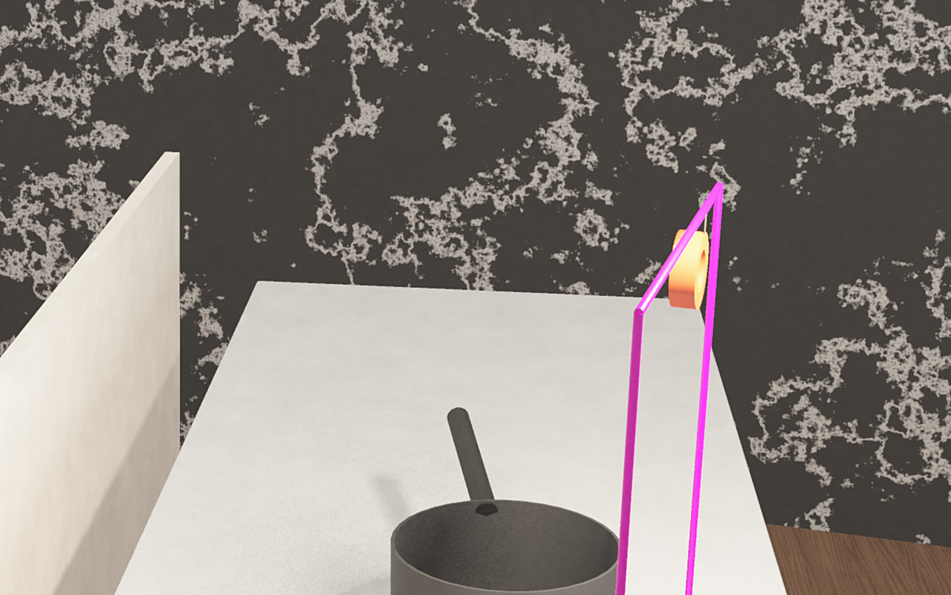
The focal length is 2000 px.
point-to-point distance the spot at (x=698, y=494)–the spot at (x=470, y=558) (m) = 0.3
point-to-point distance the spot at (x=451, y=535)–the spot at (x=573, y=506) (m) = 0.3
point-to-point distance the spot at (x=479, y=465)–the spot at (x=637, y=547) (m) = 0.2
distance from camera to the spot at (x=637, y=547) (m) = 2.0
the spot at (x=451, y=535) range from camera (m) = 1.8
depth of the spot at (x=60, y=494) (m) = 2.1
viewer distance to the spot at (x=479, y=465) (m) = 1.9
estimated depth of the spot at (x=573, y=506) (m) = 2.1
